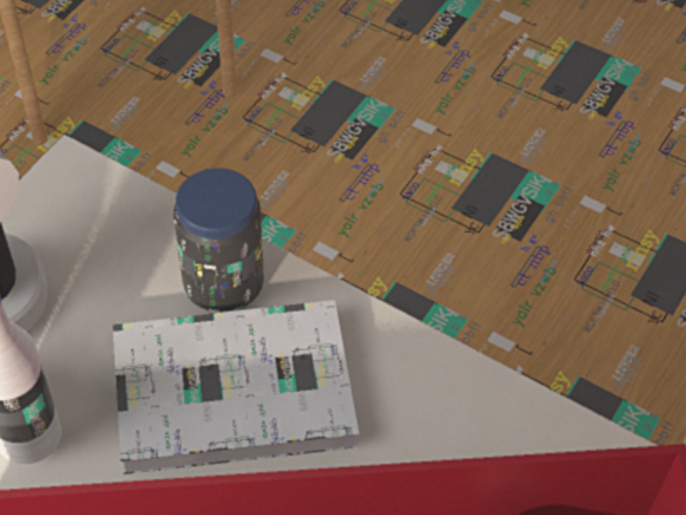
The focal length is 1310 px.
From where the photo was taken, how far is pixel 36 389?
1.09m

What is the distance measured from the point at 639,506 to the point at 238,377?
36.5 centimetres

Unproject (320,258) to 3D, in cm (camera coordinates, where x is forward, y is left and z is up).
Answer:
(232.3, 4.1, -0.1)

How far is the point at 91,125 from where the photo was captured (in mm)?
2497

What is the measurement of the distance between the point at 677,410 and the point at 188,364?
119.0cm

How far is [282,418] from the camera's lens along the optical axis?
116.6 cm

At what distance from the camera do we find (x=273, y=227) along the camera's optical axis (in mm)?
2361

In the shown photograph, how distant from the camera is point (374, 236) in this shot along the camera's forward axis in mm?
2355

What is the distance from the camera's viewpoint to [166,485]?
1.02 meters

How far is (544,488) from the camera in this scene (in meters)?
1.08

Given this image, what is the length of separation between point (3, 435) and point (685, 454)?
567 mm

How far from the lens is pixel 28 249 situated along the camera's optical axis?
1.26 m

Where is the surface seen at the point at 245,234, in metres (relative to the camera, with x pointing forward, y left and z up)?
(1.175, 0.088, 0.021)

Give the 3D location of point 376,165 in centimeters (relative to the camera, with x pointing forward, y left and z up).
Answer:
(245.2, -6.3, 17.2)

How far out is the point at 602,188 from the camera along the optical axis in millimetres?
2429
